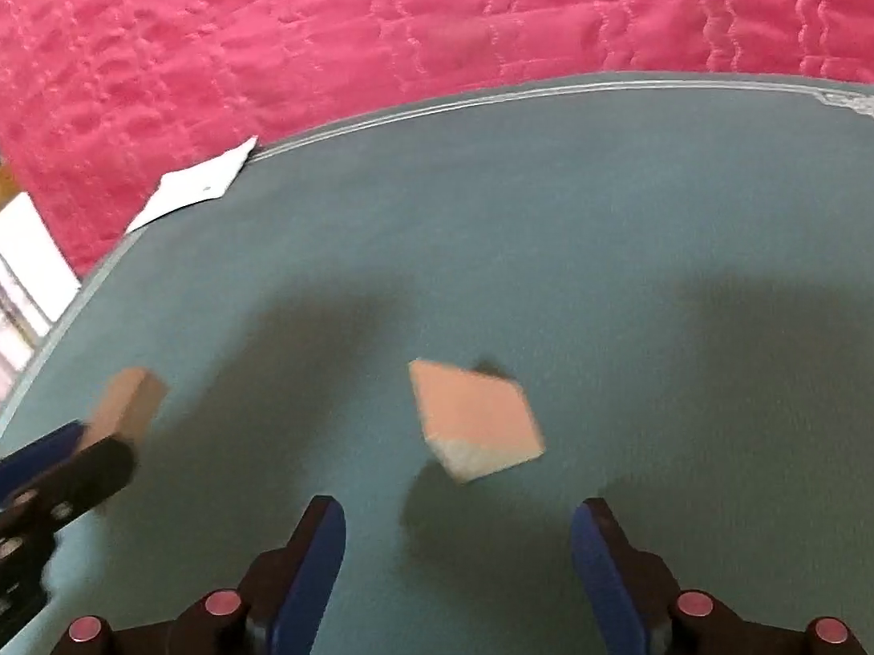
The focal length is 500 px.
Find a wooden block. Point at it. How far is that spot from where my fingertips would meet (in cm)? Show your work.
Where the fingertips would meet: at (460, 514), depth: about 12.9 cm
Wooden block: at (479, 422), depth: about 14.3 cm
Ahead = object depth - fingertip depth = 14.3 - 12.9 = 1.4 cm
Right of the fingertips: about 0.6 cm
Down from the fingertips: about -2.4 cm
Distance = sqrt(ahead^2 + right^2 + down^2) = sqrt(1.4^2 + 0.6^2 + (-2.4)^2) = 2.8 cm
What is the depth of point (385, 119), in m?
0.39
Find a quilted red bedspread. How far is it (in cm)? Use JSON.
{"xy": [332, 9], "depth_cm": 36.3}
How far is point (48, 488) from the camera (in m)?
0.11
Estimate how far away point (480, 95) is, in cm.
36.9
